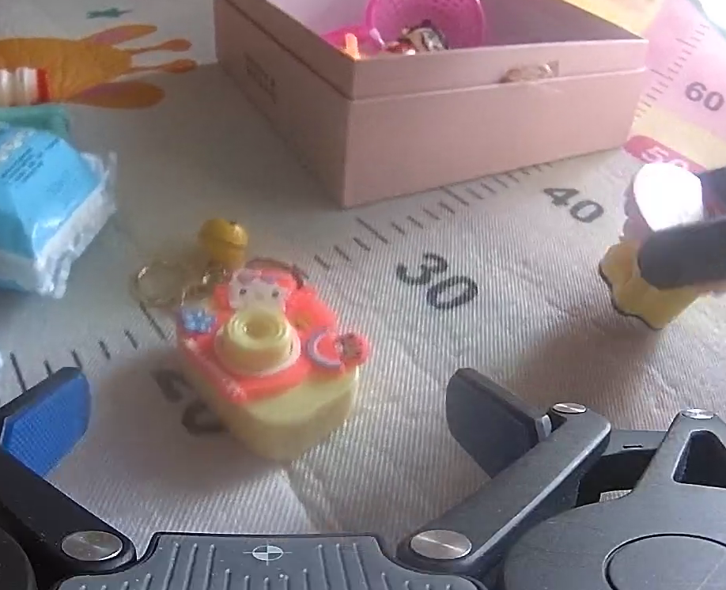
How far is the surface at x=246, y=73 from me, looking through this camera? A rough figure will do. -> 0.32 meters, roughly.
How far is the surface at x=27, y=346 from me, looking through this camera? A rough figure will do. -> 0.18 meters, roughly.
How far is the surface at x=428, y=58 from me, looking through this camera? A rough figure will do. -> 0.23 meters, roughly.
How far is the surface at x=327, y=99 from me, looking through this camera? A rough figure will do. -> 0.23 meters, roughly.
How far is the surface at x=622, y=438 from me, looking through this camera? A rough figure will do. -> 0.09 meters, roughly.
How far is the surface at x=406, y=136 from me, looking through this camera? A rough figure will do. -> 0.24 meters, roughly.
